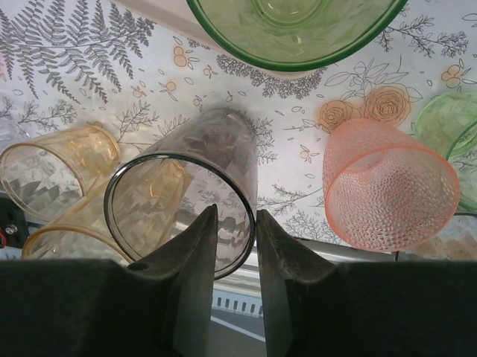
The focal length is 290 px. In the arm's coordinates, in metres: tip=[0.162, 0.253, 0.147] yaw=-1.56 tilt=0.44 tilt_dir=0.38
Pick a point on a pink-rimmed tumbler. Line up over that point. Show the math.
Pink-rimmed tumbler: pixel (391, 191)
Where the gripper would land: (263, 132)
Error right in the picture ≈ 0.109 m
Error up in the picture ≈ -0.031 m
Picture right, in the arm's axes = (cos(yaw), sin(yaw)) = (cos(-1.56), sin(-1.56)) = (0.011, -1.000)
Picture up, in the arm's axes = (-sin(yaw), cos(yaw)) = (1.000, 0.011)
Move = error right · picture right + error up · picture up = 0.109 · (0.011, -1.000) + (-0.031) · (1.000, 0.011) = (-0.030, -0.109) m
Goal = tip + move = (0.162, 0.253) + (-0.030, -0.109) = (0.132, 0.144) m
Length of the move = √((-0.030)² + (-0.109)²) = 0.113 m
Lined up to begin with (within 0.02 m)? 0.113 ≥ 0.02, so no
